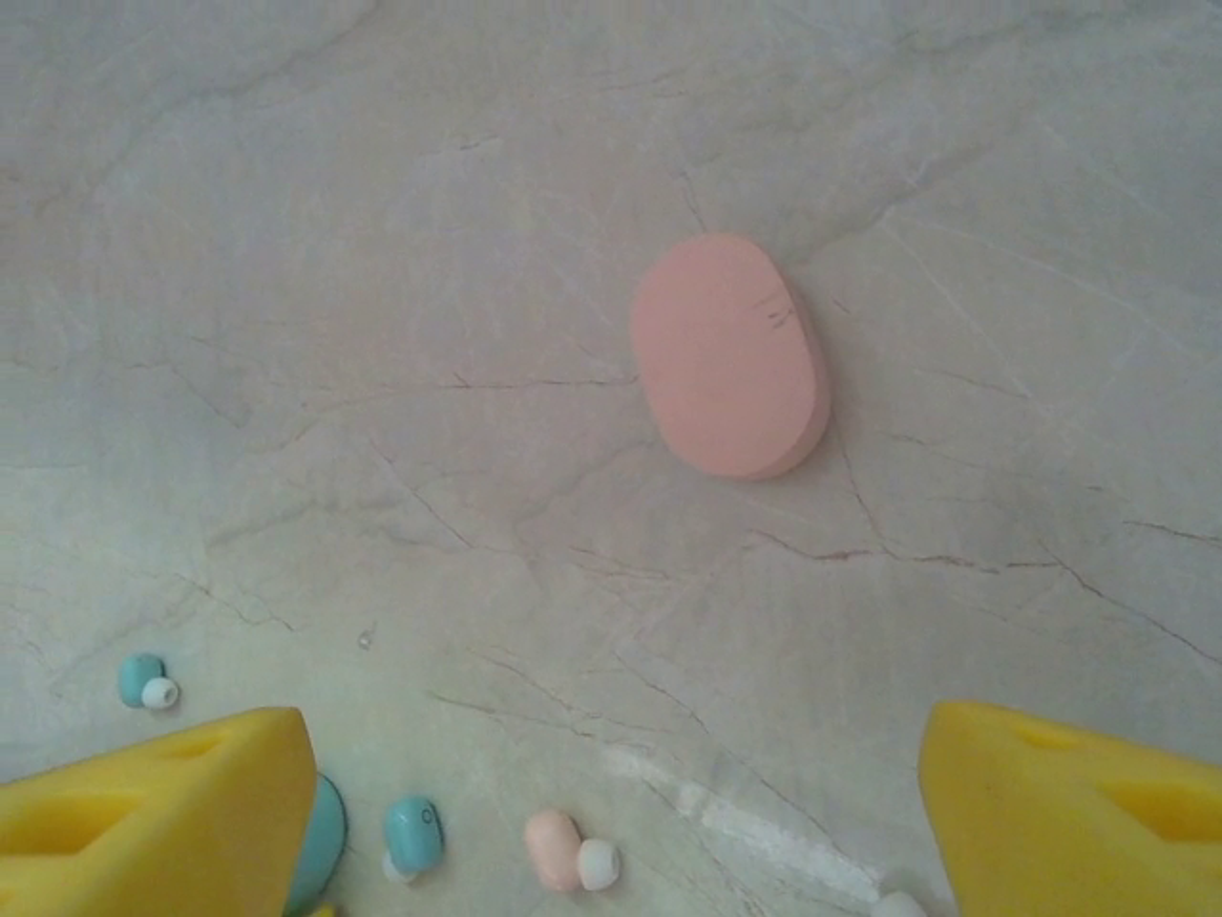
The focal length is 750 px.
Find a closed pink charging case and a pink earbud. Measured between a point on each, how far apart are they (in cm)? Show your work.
Closed pink charging case: pixel (730, 356), depth ≈ 17.2 cm
Pink earbud: pixel (558, 849), depth ≈ 20.1 cm
Gap across the image ≈ 13.5 cm
Depth gap = 20.1 − 17.2 = 2.9 cm
Total distance = √(gap across the image² + depth gap²) = √(13.5² + 2.9²) = 13.8 cm
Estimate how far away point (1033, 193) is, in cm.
16.6
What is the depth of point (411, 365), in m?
0.252
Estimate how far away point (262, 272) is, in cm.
29.4
